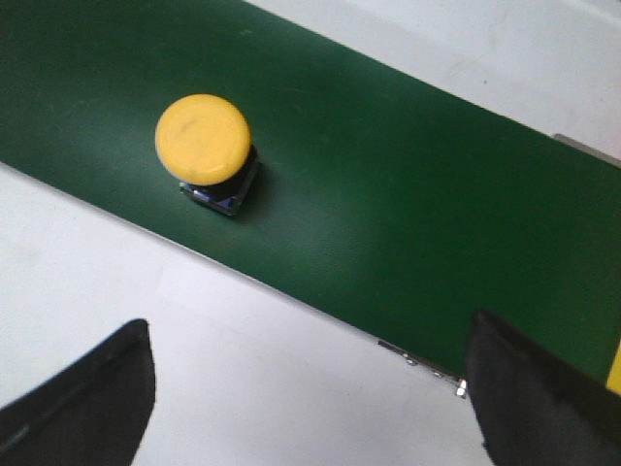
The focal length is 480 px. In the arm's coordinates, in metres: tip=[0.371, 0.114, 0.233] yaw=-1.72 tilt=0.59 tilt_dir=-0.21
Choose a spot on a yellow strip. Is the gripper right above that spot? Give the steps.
Yellow strip: pixel (613, 381)
Where the gripper would land: (306, 340)
Offset right in the picture: about 0.168 m
Offset up in the picture: about -0.024 m
Picture right, in the arm's axes = (cos(yaw), sin(yaw)) = (cos(-1.72), sin(-1.72)) = (-0.149, -0.989)
Picture up, in the arm's axes = (-sin(yaw), cos(yaw)) = (0.989, -0.149)
Move = offset right * picture right + offset up * picture up = 0.168 * (-0.149, -0.989) + (-0.024) * (0.989, -0.149) = (-0.049, -0.163) m
Target = tip + move = (0.371, 0.114) + (-0.049, -0.163) = (0.322, -0.049) m
Distance to move = sqrt((-0.049)^2 + (-0.163)^2) = 0.170 m
Lined up (within 0.02 m)? 0.170 >= 0.02, so no
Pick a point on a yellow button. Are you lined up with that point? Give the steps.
Yellow button: pixel (201, 131)
Where the gripper would land: (306, 340)
Offset right in the picture: about -0.045 m
Offset up in the picture: about 0.088 m
Picture right, in the arm's axes = (cos(yaw), sin(yaw)) = (cos(-1.72), sin(-1.72)) = (-0.149, -0.989)
Picture up, in the arm's axes = (-sin(yaw), cos(yaw)) = (0.989, -0.149)
Move = offset right * picture right + offset up * picture up = -0.045 * (-0.149, -0.989) + 0.088 * (0.989, -0.149) = (0.094, 0.031) m
Target = tip + move = (0.371, 0.114) + (0.094, 0.031) = (0.465, 0.145) m
Distance to move = sqrt(0.094^2 + 0.031^2) = 0.099 m
Lined up (within 0.02 m)? 0.099 >= 0.02, so no
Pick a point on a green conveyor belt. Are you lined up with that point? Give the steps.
Green conveyor belt: pixel (404, 209)
Where the gripper would land: (306, 340)
Offset right in the picture: about 0.055 m
Offset up in the picture: about 0.072 m
Picture right, in the arm's axes = (cos(yaw), sin(yaw)) = (cos(-1.72), sin(-1.72)) = (-0.149, -0.989)
Picture up, in the arm's axes = (-sin(yaw), cos(yaw)) = (0.989, -0.149)
Move = offset right * picture right + offset up * picture up = 0.055 * (-0.149, -0.989) + 0.072 * (0.989, -0.149) = (0.063, -0.065) m
Target = tip + move = (0.371, 0.114) + (0.063, -0.065) = (0.434, 0.049) m
Distance to move = sqrt(0.063^2 + (-0.065)^2) = 0.091 m
Lined up (within 0.02 m)? 0.091 >= 0.02, so no
